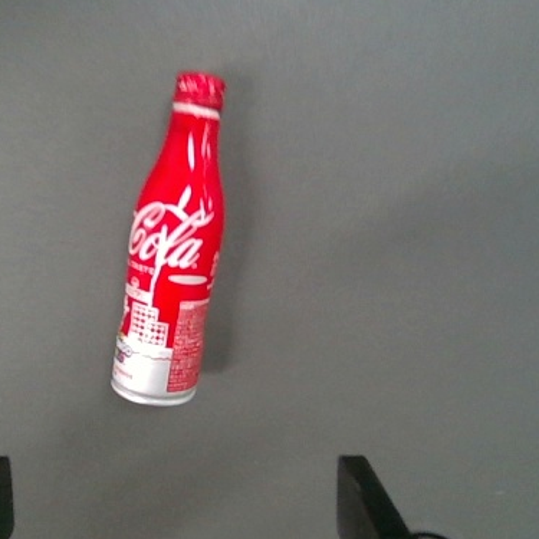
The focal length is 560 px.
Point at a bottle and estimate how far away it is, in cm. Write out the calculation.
Pixel: (176, 233)
Edges: (148, 402), (203, 73)
Apparent size = √((203 − 148)² + (402 − 73)²) = 334 px
Actual size ≈ 18.3 cm
Depth = focal length × actual size / apparent size = 560 × 18.3 / 334 = 30.7 cm
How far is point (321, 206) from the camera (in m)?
0.34
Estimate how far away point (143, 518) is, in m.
0.39
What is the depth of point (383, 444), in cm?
37.9
